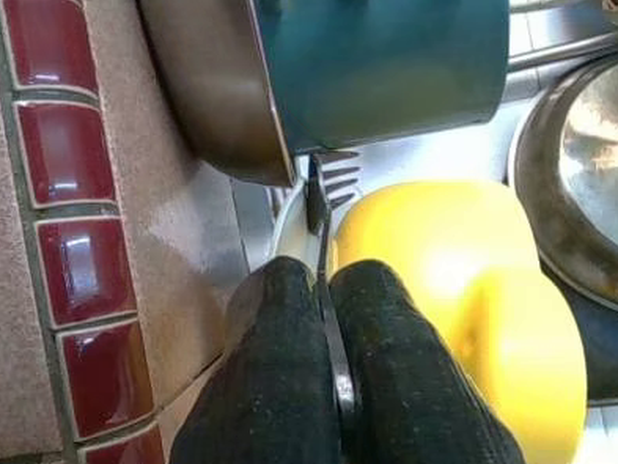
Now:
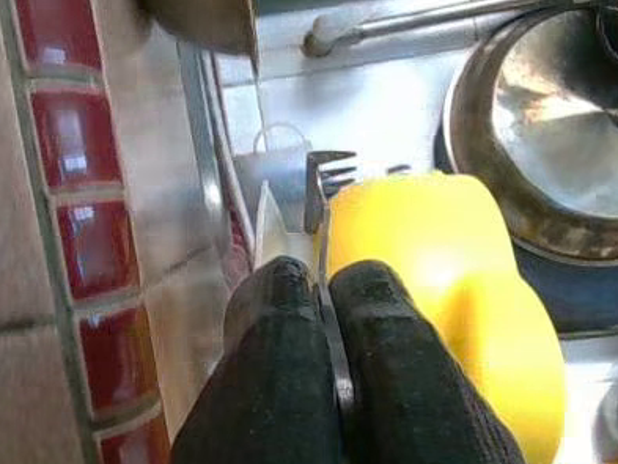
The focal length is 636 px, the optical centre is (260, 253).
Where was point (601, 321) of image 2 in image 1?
out of view
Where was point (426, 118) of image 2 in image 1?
[491, 171]
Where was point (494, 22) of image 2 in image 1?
[559, 71]
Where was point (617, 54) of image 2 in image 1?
out of view
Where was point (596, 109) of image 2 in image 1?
out of view
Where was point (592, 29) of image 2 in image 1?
out of view
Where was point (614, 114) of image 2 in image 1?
out of view
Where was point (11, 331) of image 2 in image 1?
out of view
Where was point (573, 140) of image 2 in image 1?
out of view
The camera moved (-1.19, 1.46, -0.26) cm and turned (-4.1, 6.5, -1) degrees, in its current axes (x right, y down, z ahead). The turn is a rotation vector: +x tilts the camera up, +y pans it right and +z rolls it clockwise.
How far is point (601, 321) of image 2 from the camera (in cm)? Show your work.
In image 1: out of view, so can't triangulate
Estimated depth: about 66.6 cm
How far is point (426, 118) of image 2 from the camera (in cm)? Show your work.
In image 1: (491, 171)
Lens distortion: small
Corrected for the turn = (491, 171) rotated by (4.1, -6.5, 1) degrees = (416, 131)
Disparity in y = 131 - 118 = 13 px
Pixels from centre = 131 - 253 = -122 px
Depth = (focal length * move down - pixels from centre * move ahead) / disparity = (636 * 1.46 - (-122) * (-0.26)) / 13 = (928.56 - 31.72) / 13 = 896.84 / 13 = 69.0 cm
